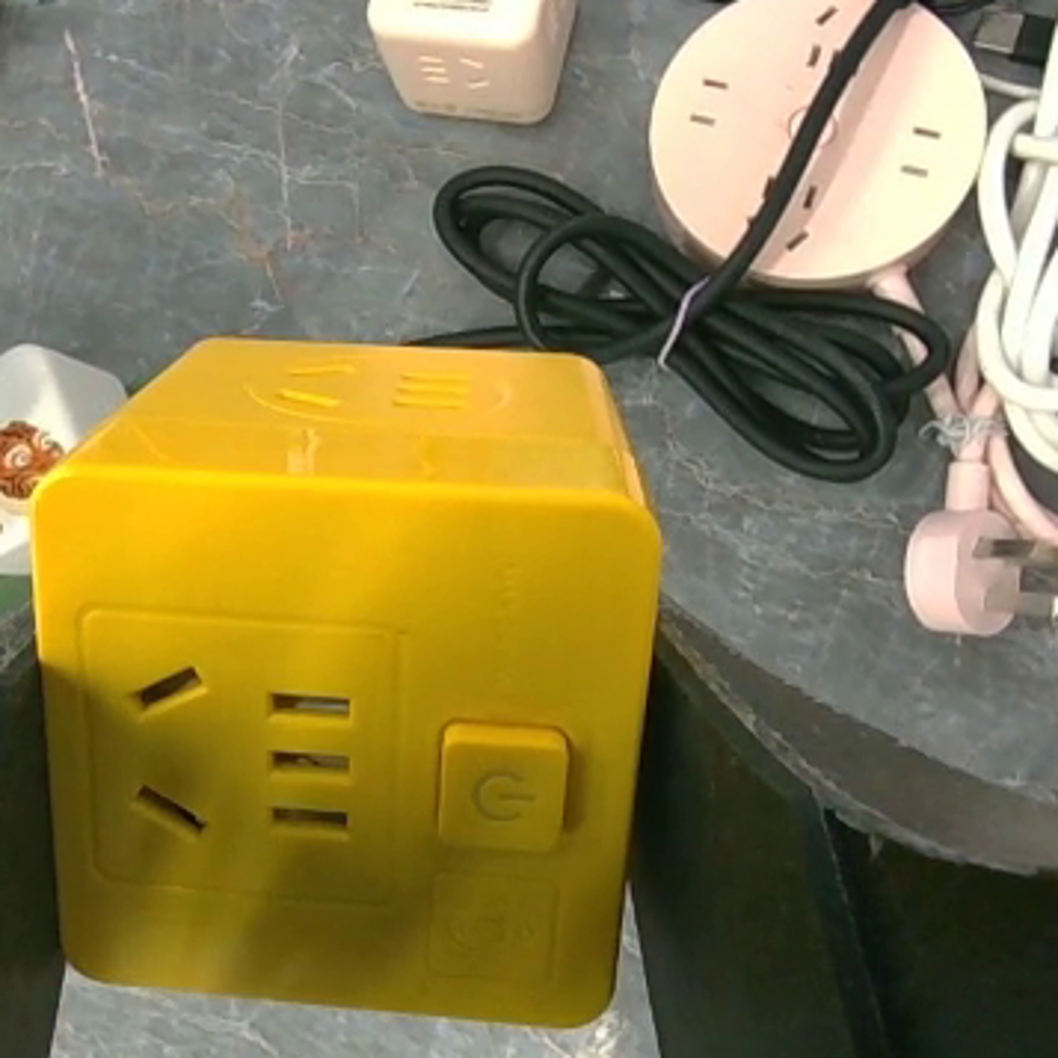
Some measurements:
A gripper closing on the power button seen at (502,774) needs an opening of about 1.1cm.
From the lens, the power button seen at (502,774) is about 10.7cm away.
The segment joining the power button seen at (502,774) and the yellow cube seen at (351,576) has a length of 2.4cm.
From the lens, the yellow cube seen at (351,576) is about 10.5cm away.
